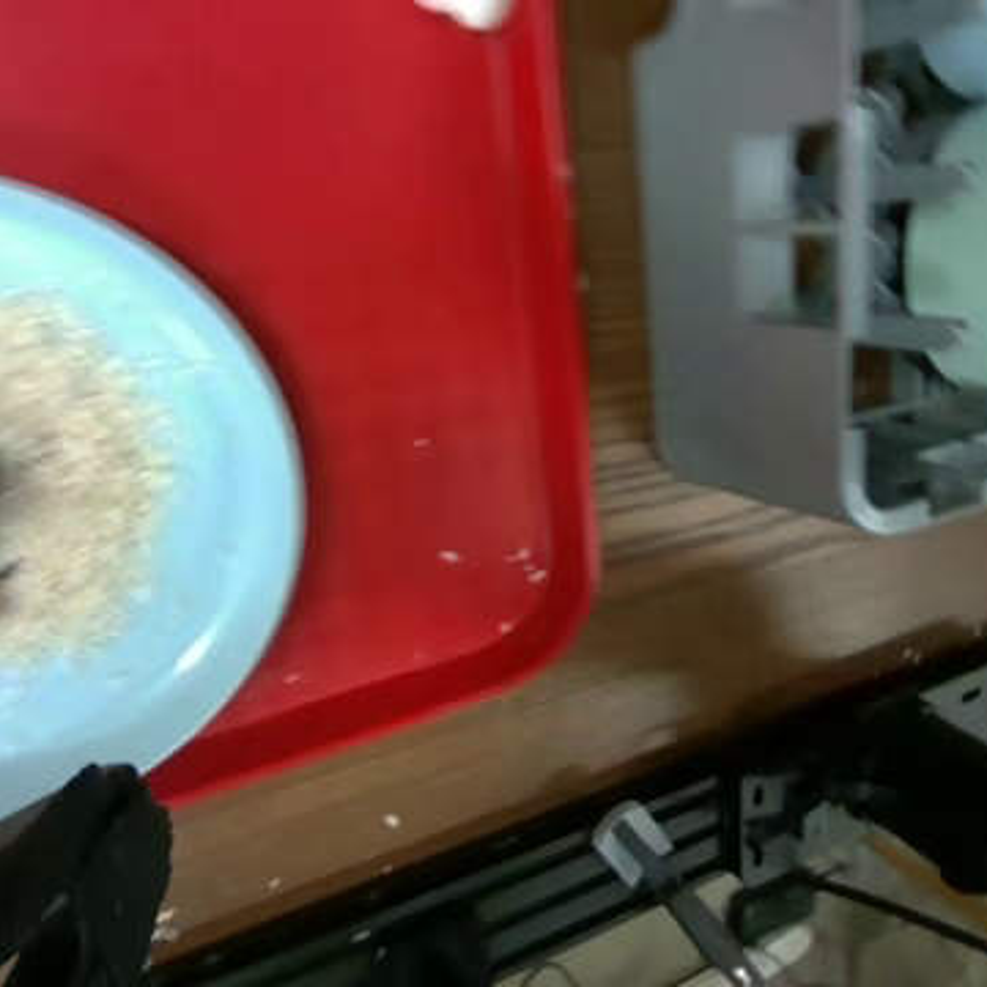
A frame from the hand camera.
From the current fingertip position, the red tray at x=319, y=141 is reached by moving 84mm to the left, 50mm up and 225mm forward.
